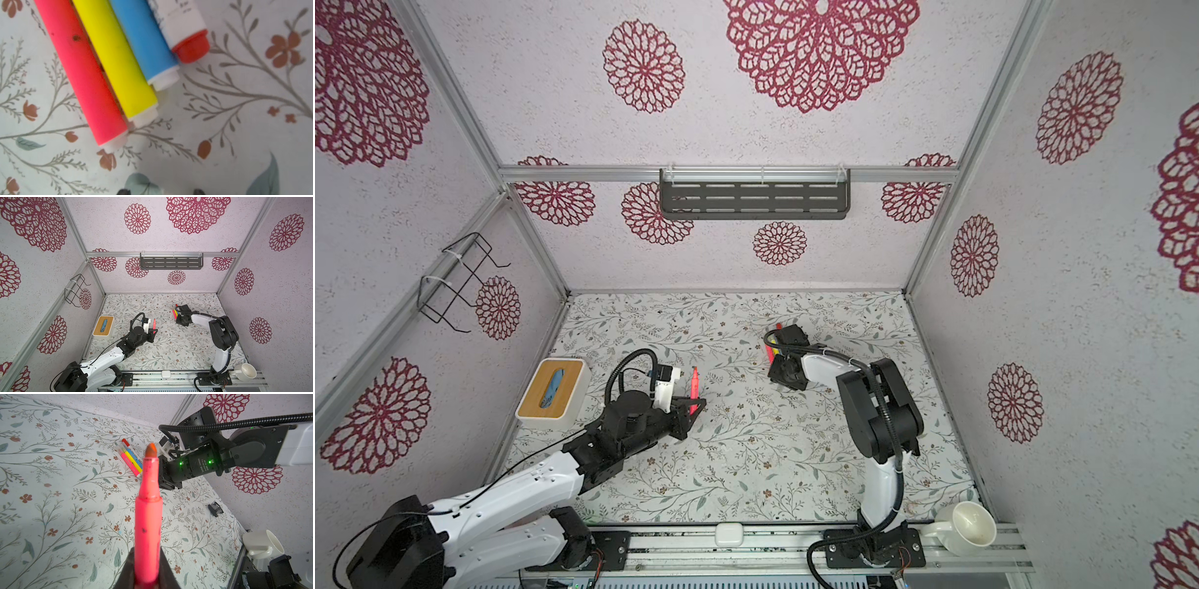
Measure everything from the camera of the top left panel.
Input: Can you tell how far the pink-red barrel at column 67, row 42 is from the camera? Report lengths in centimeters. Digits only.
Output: 9.2
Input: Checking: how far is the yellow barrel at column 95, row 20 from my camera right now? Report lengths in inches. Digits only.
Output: 3.4
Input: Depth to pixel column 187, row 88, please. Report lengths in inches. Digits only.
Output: 3.6
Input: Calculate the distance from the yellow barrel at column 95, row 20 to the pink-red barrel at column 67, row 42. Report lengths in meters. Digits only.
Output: 0.017
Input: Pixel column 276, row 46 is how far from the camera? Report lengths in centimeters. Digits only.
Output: 7.8
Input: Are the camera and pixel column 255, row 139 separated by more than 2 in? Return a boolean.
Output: True
